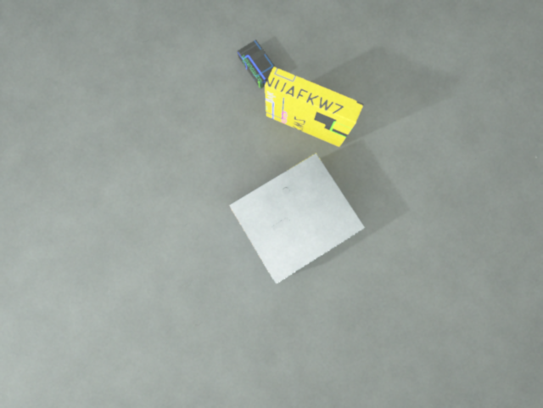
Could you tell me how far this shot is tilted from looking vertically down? 8°
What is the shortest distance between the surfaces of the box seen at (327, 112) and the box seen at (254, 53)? 0.9 inches
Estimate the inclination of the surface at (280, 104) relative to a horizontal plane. 90°
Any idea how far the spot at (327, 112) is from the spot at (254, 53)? 5.7 inches
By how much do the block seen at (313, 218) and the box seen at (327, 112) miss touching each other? 1.2 inches
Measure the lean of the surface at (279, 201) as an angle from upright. 90°
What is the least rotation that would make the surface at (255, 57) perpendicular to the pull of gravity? 0°
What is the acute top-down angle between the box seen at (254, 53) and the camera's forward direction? 32°
